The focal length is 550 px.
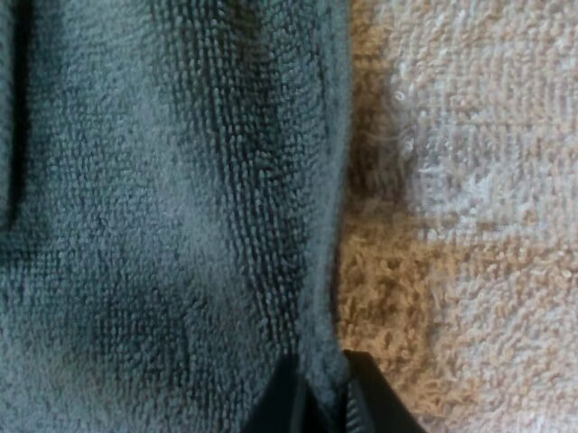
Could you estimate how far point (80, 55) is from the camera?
0.133 metres

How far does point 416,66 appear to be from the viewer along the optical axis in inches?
5.01

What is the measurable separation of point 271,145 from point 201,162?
0.017 metres

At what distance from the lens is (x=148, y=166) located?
5.31 inches

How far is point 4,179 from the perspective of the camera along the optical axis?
0.458 feet

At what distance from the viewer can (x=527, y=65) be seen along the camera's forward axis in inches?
4.94

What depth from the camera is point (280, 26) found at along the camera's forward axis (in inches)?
4.93

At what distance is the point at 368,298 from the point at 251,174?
44 millimetres

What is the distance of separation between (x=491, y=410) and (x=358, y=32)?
0.338ft

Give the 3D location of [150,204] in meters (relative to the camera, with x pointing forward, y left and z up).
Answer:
(0.137, 0.036, 0.005)

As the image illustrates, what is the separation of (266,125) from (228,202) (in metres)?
0.020

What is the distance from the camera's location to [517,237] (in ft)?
0.446

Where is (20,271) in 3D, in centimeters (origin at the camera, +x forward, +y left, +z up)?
(14.2, 7.1, -1.2)

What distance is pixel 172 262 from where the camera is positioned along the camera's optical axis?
0.450 ft

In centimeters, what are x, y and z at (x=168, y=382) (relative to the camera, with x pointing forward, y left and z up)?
(14.0, 3.2, -4.0)

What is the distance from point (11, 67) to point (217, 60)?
52mm

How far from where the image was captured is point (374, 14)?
126 millimetres

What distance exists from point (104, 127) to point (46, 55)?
0.86 inches
